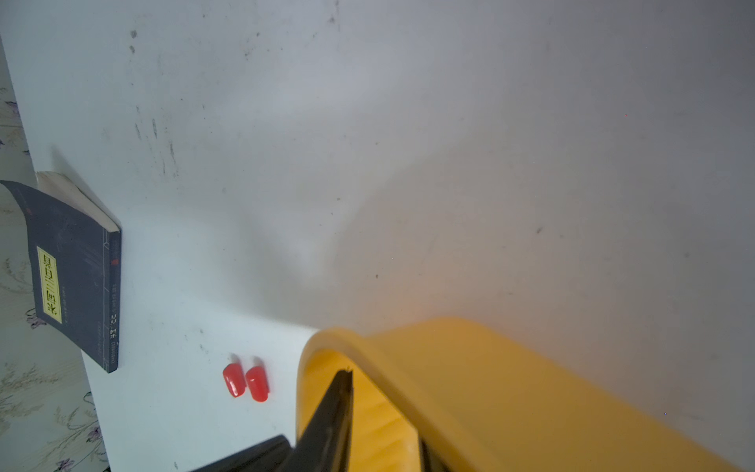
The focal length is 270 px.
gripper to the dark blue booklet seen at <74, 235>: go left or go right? Left
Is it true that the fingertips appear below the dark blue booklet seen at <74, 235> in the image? Yes
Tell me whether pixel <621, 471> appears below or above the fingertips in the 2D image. Below
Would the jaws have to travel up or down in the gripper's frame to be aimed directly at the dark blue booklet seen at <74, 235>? Down
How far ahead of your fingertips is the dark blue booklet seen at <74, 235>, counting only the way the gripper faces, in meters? 0.164 meters
